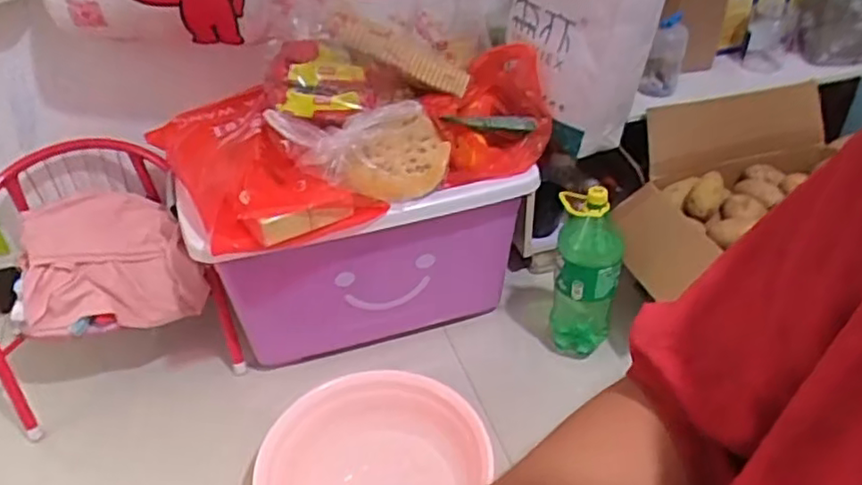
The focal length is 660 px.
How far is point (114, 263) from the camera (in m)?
1.016
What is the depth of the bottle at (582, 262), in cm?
111.5
